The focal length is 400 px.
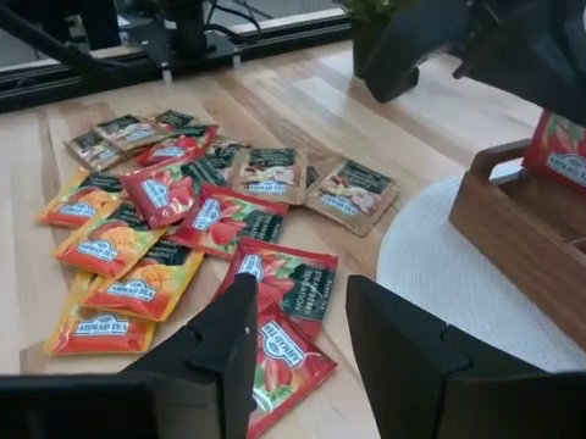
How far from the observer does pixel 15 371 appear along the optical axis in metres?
0.219

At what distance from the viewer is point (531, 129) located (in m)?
0.450

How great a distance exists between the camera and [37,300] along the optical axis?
25.7 cm

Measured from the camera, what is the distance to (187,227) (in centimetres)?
30.2

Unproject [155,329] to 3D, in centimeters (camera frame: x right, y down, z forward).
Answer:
(-8.7, 7.0, 24.3)

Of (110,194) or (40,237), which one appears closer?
(40,237)

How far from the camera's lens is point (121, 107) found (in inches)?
18.75

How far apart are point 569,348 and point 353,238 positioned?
0.147m

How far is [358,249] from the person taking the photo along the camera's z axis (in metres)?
0.302

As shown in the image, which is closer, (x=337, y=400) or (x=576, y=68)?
(x=337, y=400)

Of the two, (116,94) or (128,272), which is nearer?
(128,272)

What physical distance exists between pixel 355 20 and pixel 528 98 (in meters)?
0.307

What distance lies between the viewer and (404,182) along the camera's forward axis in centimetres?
37.0

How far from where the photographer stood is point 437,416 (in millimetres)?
63

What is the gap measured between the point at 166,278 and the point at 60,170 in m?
0.201

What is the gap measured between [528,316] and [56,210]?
360mm

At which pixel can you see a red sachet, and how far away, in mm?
(283, 353), 229 mm

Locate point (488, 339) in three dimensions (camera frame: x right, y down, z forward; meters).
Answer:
(0.115, 0.071, 0.241)
